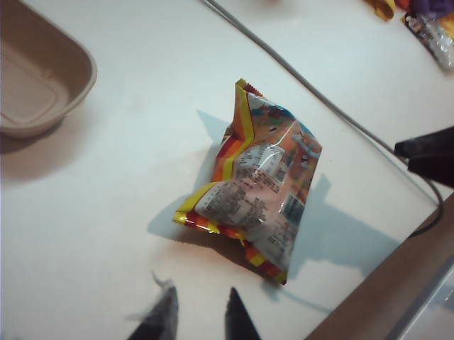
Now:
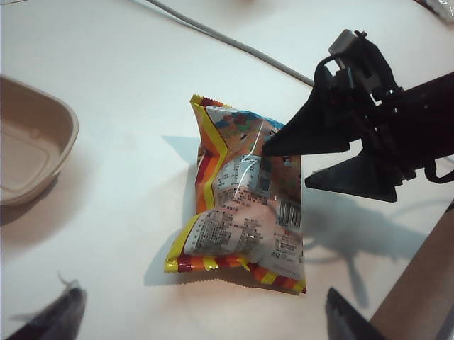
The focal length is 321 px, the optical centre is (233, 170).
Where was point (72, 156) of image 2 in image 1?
[82, 105]
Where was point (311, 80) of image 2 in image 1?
[318, 90]
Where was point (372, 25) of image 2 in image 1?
[379, 55]
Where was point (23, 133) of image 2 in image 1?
[35, 69]
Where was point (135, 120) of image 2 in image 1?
[148, 85]
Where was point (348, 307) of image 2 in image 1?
on the gripper
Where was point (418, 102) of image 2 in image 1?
moved
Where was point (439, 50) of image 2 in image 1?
[433, 93]
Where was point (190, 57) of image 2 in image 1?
[210, 39]
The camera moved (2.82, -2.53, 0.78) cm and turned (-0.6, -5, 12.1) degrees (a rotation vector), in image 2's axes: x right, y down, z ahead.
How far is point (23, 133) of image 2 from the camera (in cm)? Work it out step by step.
Same point in image 1: (35, 69)
Lens distortion: small
With the camera's turn undone = (35, 69) rotated by (0.6, 5, -12.1) degrees = (55, 109)
Parallax in x = 55 - 23 = 32 px
Pixels from centre = 55 - 233 = -178 px
Depth = (focal length · move right - pixels from centre · move ahead) / parallax = (321 · 2.82 - (-178) · 0.78) / 32 = (905.22 - (-138.84)) / 32 = 1044.06 / 32 = 32.6 cm
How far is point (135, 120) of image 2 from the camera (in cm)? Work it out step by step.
Same point in image 1: (148, 85)
Lens distortion: small
With the camera's turn undone = (148, 85) rotated by (0.6, 5, -12.1) degrees = (161, 100)
Parallax in x = 161 - 135 = 26 px
Pixels from centre = 161 - 233 = -72 px
Depth = (focal length · move right - pixels from centre · move ahead) / parallax = (321 · 2.82 - (-72) · 0.78) / 26 = (905.22 - (-56.16)) / 26 = 961.38 / 26 = 37.0 cm
